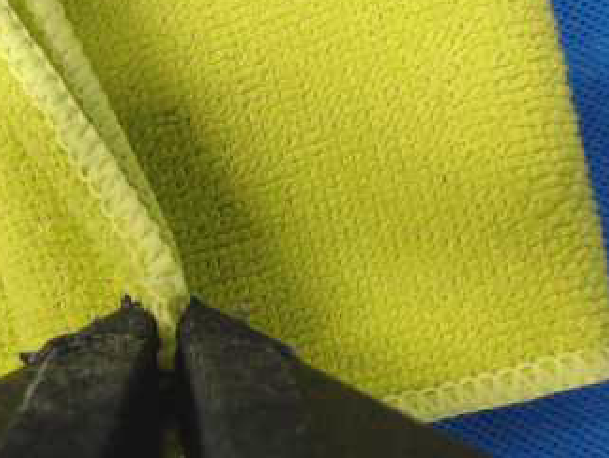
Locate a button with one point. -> I can't find the button in this picture.
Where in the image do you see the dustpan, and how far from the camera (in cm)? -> The camera can't see the dustpan from here.
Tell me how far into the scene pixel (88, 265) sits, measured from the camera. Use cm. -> 17.8 cm
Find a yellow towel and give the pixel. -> (323, 88)
